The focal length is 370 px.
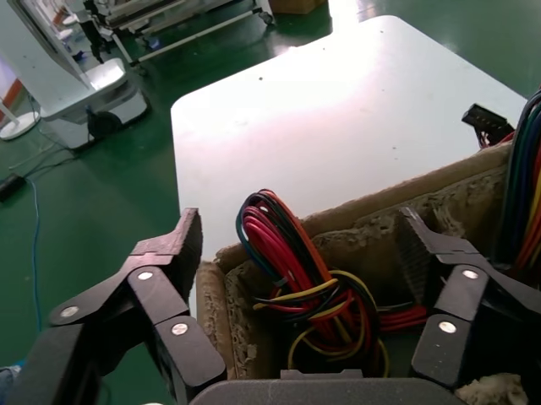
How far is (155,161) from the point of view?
2086 mm

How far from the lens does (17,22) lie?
1.846m

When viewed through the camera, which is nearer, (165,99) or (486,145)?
(486,145)

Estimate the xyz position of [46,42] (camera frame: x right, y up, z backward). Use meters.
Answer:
(-1.207, 0.862, -1.984)

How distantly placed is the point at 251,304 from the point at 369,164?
1.392 ft

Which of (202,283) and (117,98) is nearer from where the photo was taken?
(202,283)

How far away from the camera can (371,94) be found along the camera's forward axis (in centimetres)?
67.5

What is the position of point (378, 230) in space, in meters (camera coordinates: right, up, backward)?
(0.053, -0.014, -0.181)

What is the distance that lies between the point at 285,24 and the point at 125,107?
4.240 feet

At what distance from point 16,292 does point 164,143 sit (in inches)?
41.96

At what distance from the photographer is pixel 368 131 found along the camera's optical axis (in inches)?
24.16

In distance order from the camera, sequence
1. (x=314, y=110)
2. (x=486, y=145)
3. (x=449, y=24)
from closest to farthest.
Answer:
(x=486, y=145) → (x=314, y=110) → (x=449, y=24)

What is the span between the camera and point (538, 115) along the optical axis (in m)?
0.165

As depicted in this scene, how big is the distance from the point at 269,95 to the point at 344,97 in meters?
0.166

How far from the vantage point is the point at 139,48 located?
3233 millimetres

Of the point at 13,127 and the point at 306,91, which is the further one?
the point at 13,127

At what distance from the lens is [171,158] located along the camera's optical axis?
206.0cm

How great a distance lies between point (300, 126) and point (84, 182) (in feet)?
6.161

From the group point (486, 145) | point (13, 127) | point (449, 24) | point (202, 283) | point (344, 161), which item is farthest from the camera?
point (13, 127)

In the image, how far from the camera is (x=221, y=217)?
583 millimetres

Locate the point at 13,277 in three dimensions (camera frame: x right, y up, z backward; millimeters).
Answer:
(-1279, -372, -1823)

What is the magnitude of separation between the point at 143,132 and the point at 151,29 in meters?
1.603

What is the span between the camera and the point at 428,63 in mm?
683
